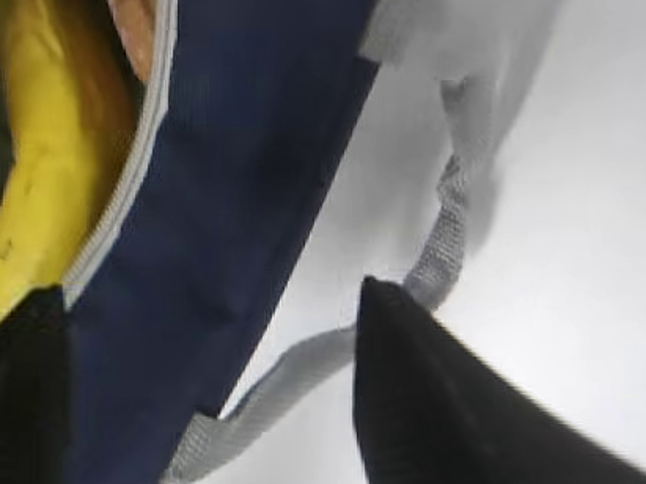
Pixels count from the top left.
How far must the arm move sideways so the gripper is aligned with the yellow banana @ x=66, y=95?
Left: 0.042 metres.
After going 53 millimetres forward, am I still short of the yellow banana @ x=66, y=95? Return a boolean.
True
